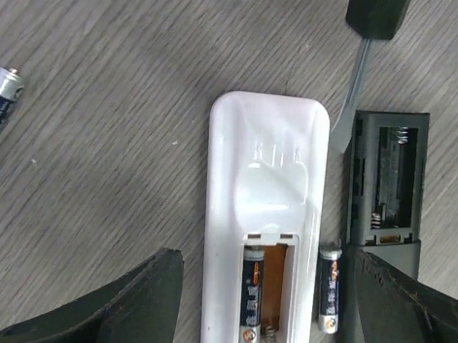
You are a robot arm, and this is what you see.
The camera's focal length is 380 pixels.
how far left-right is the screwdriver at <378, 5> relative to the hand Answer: 2.4 centimetres to the right
